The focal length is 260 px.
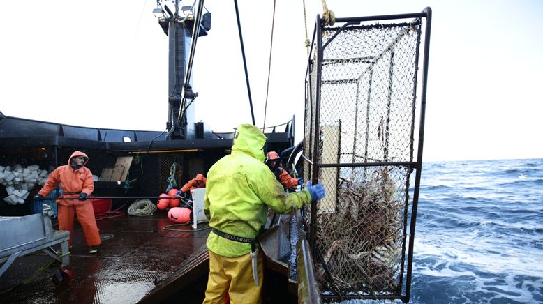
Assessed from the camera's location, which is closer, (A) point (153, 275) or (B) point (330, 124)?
(B) point (330, 124)

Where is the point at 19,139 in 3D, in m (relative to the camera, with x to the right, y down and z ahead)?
(-6.73, -0.33, 6.91)

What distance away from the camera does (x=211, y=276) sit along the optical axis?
2.42 m

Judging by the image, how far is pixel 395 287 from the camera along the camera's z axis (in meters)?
2.97

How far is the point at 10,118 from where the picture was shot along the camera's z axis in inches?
299

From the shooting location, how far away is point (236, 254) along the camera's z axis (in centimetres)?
226

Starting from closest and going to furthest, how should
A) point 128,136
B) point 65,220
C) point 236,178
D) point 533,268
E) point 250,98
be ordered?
point 236,178 → point 65,220 → point 250,98 → point 533,268 → point 128,136

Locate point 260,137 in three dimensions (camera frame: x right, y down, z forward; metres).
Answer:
(-0.10, -0.14, 2.49)

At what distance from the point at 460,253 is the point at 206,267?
9763 millimetres

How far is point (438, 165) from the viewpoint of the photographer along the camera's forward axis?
6819 cm

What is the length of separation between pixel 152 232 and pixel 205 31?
30.7 ft

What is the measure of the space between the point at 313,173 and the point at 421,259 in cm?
812

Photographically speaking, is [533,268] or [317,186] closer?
[317,186]

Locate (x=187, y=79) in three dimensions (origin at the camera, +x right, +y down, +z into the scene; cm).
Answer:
(-194, -167, 597)

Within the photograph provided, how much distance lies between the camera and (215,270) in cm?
238

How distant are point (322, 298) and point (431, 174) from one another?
1807 inches

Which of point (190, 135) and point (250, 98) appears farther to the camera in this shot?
point (190, 135)

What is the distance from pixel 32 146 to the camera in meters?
7.27

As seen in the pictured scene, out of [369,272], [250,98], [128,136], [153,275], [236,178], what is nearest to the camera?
[236,178]

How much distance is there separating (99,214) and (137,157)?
7.35 ft

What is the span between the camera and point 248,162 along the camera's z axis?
2.27 metres

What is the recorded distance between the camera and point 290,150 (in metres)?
6.84

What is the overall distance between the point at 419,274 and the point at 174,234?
6.78 metres
